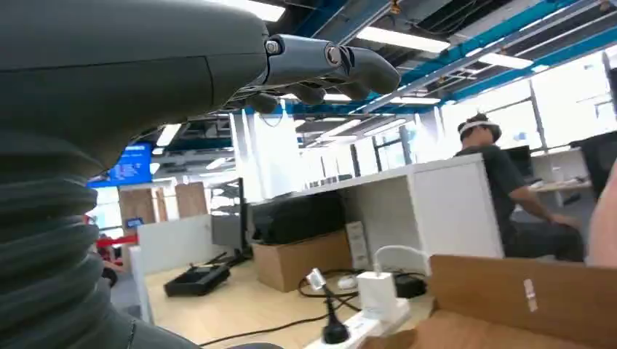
For this image, is pixel column 448, row 299 less than 20 in away from the camera?
Yep
At what distance from the camera does pixel column 472, row 264 appear? No need to be exact.
About 12 in
Not the pixel distance, the real one: how far is pixel column 448, row 299 from pixel column 472, row 264? No need to be exact.
About 2 in
How far is pixel column 443, row 270 from me, looking through this camera? No need to be exact.
About 13 in
